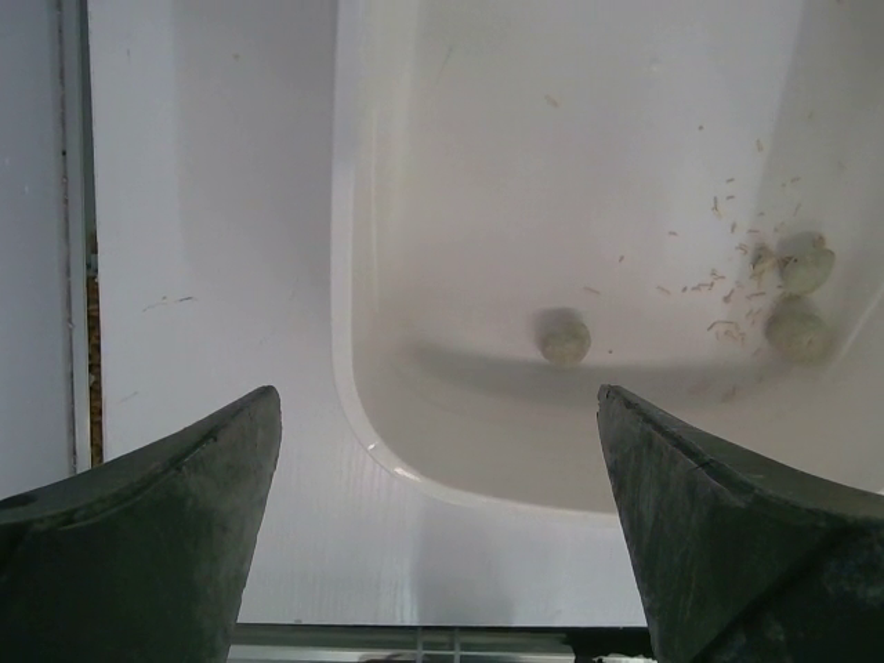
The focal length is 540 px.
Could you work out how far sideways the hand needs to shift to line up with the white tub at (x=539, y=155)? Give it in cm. right: 5.7 centimetres
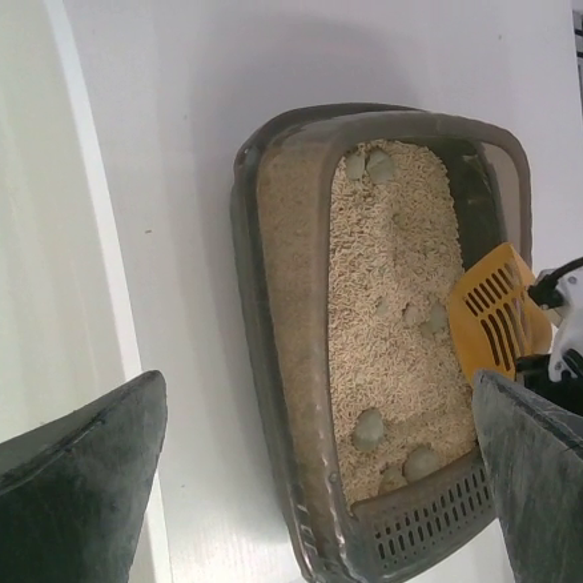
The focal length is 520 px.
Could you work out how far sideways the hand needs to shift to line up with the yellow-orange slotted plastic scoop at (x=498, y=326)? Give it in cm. right: 14.4 centimetres
